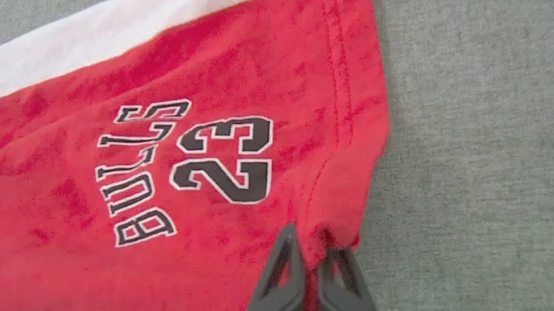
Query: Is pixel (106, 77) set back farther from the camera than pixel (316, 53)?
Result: Yes.
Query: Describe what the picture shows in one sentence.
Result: A gripper is pinching the edge of a red garment with lettering and a number on it, lying on a grey fabric-like surface.
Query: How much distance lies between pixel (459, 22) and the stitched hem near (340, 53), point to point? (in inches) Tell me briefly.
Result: About 1.9 in.
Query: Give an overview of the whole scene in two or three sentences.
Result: A red piece of clothing printed with "BULLS" and the number 23 lies on a grey, fabric-like surface, with a white section at the upper left. At the bottom of the view, dark gripper fingers are holding a bunched-up part of its edge.
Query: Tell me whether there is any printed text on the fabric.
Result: Yes, there is printed text on the fabric.
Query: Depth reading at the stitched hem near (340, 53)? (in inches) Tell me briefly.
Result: Looks like 5.8 in.
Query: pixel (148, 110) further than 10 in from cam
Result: No.
